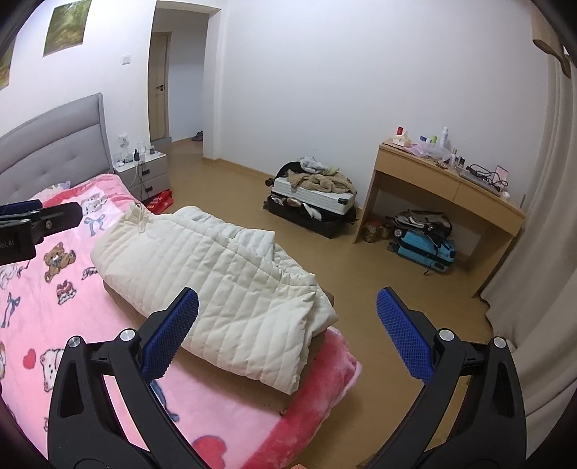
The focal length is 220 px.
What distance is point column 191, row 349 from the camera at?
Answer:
11.7 inches
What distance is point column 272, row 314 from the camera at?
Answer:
14.1 inches
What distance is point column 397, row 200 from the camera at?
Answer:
65.8 inches
